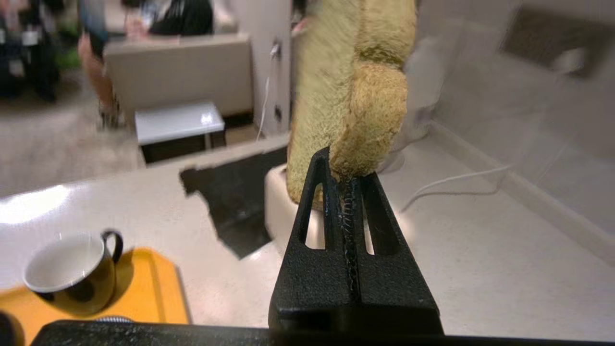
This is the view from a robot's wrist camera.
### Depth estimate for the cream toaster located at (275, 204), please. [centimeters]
47.3 centimetres.

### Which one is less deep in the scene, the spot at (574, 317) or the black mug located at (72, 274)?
The black mug located at (72, 274).

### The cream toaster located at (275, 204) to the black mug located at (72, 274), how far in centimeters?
27.6 centimetres.

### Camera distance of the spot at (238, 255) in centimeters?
53.2 centimetres.

